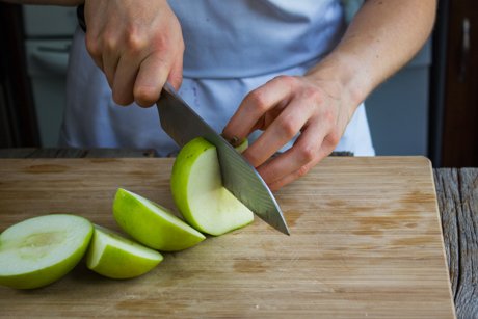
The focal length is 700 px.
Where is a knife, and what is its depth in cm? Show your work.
Position in the image: (227, 154)
Opposite edges: (77, 6), (289, 233)
Size in pixels = sqrt((289 - 77)^2 + (233 - 6)^2) = 311 px
True size: about 26.0 cm
Depth = focal length * true size / size in pixels = 700 * 26.0 / 311 = 58.5 cm
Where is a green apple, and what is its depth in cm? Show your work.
Position in the image: (206, 190)
Opposite edges: (184, 145), (227, 232)
Size in pixels = sqrt((227 - 184)^2 + (232 - 145)^2) = 97 px
True size: about 8.1 cm
Depth = focal length * true size / size in pixels = 700 * 8.1 / 97 = 58.5 cm
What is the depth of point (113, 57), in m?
0.621
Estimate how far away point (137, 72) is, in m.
0.619
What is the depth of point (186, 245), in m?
0.571
